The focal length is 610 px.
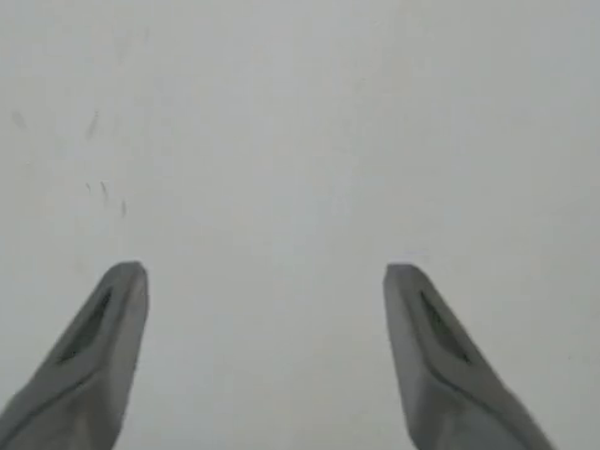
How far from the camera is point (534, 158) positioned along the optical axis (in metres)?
0.543

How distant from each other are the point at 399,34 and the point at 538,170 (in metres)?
0.169

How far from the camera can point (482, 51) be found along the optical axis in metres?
0.534

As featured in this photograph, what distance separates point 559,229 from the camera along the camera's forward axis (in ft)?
1.800

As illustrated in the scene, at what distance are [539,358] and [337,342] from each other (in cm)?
18.5

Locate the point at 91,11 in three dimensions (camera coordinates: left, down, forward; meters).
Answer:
(0.180, -0.184, 0.526)

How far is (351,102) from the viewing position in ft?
1.760

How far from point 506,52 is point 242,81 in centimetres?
22.6

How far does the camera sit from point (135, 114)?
53.4cm

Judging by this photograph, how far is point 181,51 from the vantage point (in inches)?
20.89

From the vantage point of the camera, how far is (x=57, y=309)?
1.798ft

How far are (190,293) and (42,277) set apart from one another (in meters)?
0.135

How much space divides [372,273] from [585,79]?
0.245 metres

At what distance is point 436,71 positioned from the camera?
1.756 ft

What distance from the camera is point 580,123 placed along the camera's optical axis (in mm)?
540

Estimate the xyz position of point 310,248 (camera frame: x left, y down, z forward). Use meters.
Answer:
(-0.009, 0.021, 0.547)

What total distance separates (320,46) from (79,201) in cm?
25.1

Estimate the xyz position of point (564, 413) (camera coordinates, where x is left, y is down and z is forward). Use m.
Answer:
(-0.245, 0.175, 0.567)
